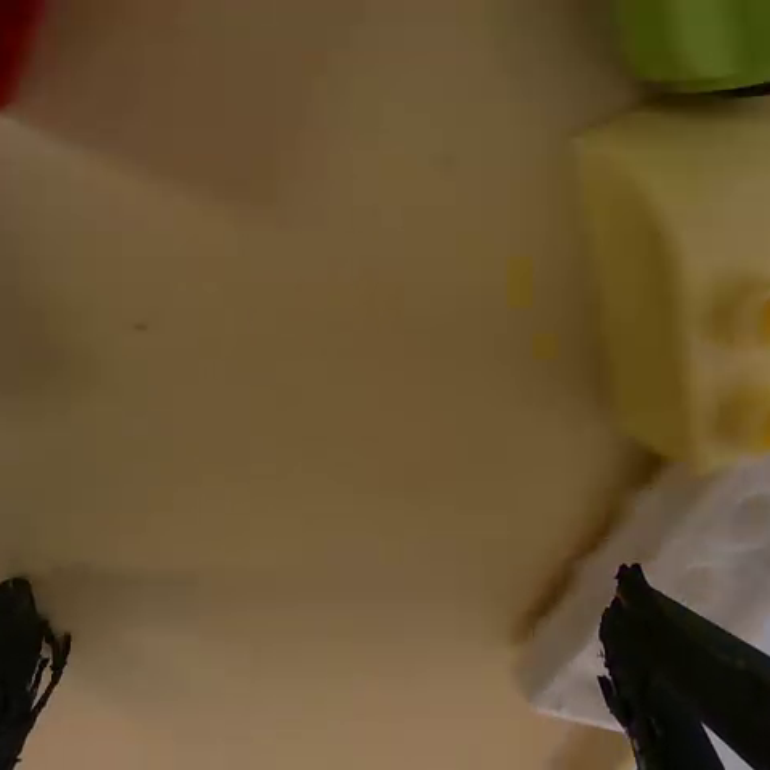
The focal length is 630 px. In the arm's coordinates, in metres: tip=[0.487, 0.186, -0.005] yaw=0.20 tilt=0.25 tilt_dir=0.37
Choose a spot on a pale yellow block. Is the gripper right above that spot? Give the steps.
Pale yellow block: pixel (687, 289)
Where the gripper would land: (303, 574)
Error right in the image ~ 0.045 m
Error up in the image ~ 0.050 m
Image right, in the arm's axes = (cos(yaw), sin(yaw)) = (cos(0.20), sin(0.20)) = (0.980, 0.199)
Image up, in the arm's axes = (-sin(yaw), cos(yaw)) = (-0.199, 0.980)
Move = error right * image right + error up * image up = 0.045 * (0.980, 0.199) + 0.050 * (-0.199, 0.980) = (0.034, 0.058) m
Goal = tip + move = (0.487, 0.186) + (0.034, 0.058) = (0.521, 0.244) m
Length of the move = sqrt(0.034**2 + 0.058**2) = 0.067 m
Lined up (within 0.02 m)? 0.067 >= 0.02, so no
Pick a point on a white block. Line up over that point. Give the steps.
White block: pixel (703, 595)
Where the gripper would land: (303, 574)
Error right in the image ~ 0.072 m
Error up in the image ~ -0.009 m
Image right, in the arm's axes = (cos(yaw), sin(yaw)) = (cos(0.20), sin(0.20)) = (0.980, 0.199)
Image up, in the arm's axes = (-sin(yaw), cos(yaw)) = (-0.199, 0.980)
Move = error right * image right + error up * image up = 0.072 * (0.980, 0.199) + (-0.009) * (-0.199, 0.980) = (0.072, 0.006) m
Goal = tip + move = (0.487, 0.186) + (0.072, 0.006) = (0.559, 0.192) m
Length of the move = sqrt(0.072**2 + 0.006**2) = 0.072 m
Lined up already (within 0.02 m)? 0.072 >= 0.02, so no
